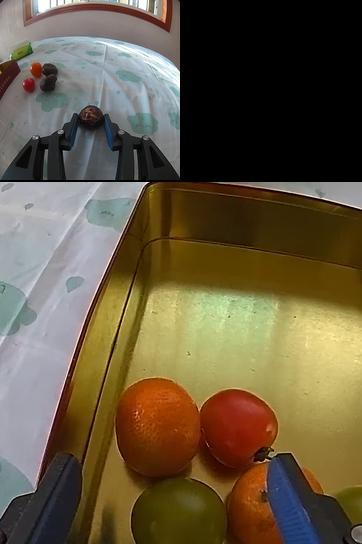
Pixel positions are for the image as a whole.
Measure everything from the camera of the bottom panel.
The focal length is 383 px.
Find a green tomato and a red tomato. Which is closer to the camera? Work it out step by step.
Green tomato: at (179, 523), depth ≈ 12.6 cm
Red tomato: at (239, 425), depth ≈ 15.2 cm
Comparison: 12.6 < 15.2
Closer: green tomato
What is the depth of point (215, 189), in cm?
20.7
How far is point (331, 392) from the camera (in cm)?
18.9
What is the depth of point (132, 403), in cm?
14.6
